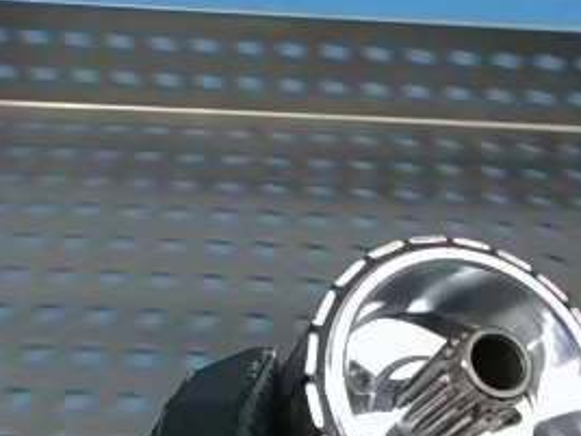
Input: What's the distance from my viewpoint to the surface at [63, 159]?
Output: 31.6 cm.
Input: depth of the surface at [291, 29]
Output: 31.9 cm.
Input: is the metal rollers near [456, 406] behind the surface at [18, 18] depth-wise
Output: Nope.
